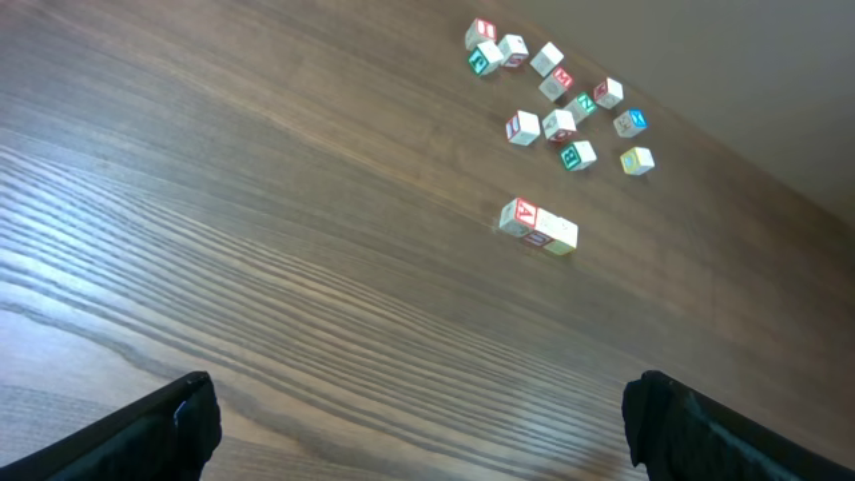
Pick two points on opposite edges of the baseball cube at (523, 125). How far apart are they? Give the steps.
Real span ~ 4.1 cm
Edges: (523, 111), (523, 144)
Span in the image = 144 - 111 = 33 px
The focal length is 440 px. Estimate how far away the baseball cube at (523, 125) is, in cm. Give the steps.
Depth = focal length * real span / span in the image = 440 * 4.1 / 33 = 54.7 cm
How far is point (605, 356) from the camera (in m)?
0.506
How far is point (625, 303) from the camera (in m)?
0.550
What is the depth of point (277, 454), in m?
0.335
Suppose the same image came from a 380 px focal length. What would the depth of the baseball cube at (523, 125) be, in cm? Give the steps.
Depth = focal length * real span / span in the image = 380 * 4.1 / 33 = 47.2 cm
